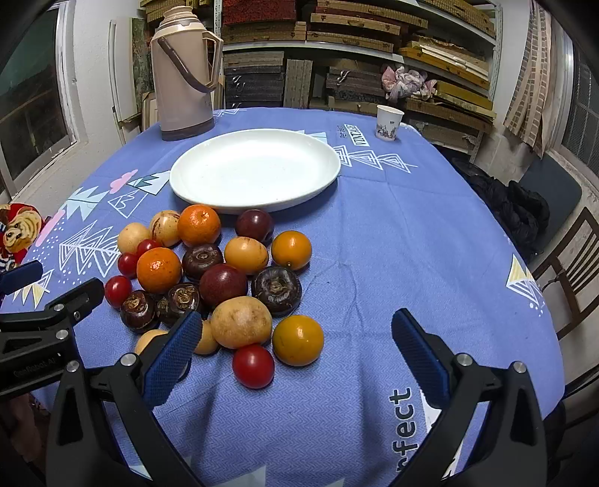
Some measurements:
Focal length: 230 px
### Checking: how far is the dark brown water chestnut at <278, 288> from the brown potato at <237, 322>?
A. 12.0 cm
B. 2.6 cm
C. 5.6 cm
C

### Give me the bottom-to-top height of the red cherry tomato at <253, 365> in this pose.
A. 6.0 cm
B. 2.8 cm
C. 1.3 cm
B

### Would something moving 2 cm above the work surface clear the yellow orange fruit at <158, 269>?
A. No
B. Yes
A

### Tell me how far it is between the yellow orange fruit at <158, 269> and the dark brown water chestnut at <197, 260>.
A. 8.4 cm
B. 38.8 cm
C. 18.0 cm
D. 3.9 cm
D

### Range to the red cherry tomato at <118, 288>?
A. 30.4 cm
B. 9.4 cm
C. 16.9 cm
C

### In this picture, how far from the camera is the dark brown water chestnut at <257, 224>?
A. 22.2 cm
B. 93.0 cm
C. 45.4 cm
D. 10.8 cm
A

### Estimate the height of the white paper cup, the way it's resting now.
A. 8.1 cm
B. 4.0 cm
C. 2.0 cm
A

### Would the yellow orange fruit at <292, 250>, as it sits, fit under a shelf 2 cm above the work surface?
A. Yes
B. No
B

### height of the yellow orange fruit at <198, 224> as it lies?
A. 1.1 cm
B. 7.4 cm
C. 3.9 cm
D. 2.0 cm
C

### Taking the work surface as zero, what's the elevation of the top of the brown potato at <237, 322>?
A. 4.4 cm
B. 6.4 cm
A

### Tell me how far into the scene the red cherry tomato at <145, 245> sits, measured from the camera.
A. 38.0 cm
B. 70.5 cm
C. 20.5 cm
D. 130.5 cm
C

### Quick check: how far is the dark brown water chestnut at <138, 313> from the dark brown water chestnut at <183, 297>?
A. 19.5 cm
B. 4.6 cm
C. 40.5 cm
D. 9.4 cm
B

